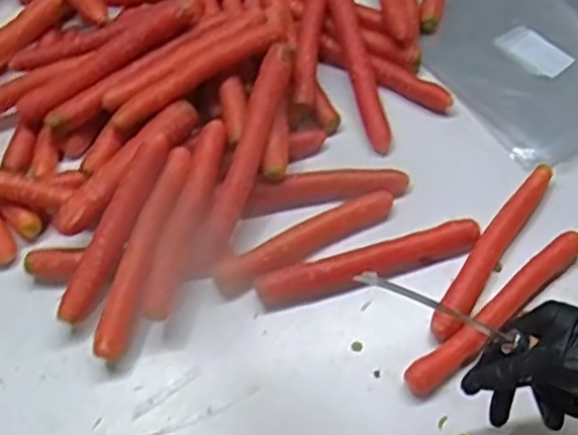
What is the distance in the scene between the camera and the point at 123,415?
0.552 metres

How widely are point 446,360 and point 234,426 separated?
172 millimetres

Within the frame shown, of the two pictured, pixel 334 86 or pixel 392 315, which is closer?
pixel 392 315

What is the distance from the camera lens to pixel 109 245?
590 mm

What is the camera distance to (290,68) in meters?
0.635

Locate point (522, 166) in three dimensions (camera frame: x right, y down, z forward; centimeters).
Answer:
(22.6, -4.9, 65.9)

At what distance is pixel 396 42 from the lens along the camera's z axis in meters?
0.718

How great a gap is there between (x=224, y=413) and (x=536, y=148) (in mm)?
386

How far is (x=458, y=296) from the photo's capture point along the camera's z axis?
557 mm

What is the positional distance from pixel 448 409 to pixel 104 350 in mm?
274

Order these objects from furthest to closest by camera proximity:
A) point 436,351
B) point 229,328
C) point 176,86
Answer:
point 176,86 → point 229,328 → point 436,351

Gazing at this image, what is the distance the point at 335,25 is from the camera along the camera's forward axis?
29.23 inches

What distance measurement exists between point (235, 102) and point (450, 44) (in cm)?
25.0

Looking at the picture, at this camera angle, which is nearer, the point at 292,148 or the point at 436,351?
the point at 436,351

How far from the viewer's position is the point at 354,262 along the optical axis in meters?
0.589

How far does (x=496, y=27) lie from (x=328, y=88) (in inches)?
7.92

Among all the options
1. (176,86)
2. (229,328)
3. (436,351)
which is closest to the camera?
(436,351)

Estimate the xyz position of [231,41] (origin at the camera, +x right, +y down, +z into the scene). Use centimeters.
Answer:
(-5.3, -16.6, 67.0)

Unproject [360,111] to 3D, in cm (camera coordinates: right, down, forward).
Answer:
(7.0, -10.3, 67.9)

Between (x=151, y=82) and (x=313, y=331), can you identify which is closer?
(x=313, y=331)

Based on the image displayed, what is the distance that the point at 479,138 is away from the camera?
694mm

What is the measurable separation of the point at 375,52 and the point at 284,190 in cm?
19.2

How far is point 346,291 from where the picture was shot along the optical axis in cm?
59.0
